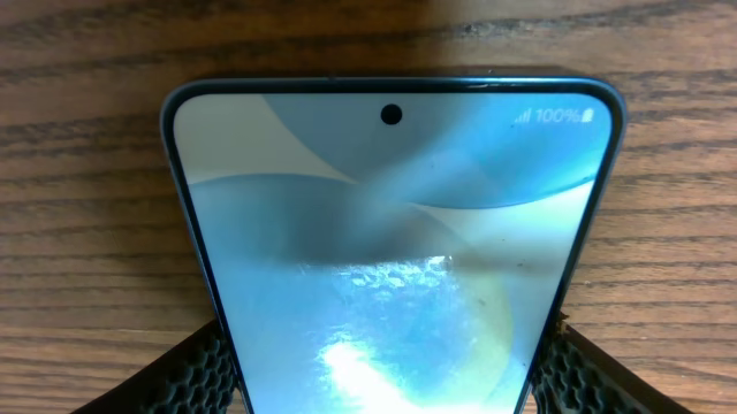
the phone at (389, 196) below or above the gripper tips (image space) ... Above
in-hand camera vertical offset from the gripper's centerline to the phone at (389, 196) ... Up 43 millimeters
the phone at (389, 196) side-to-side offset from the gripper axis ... Right 5 millimeters
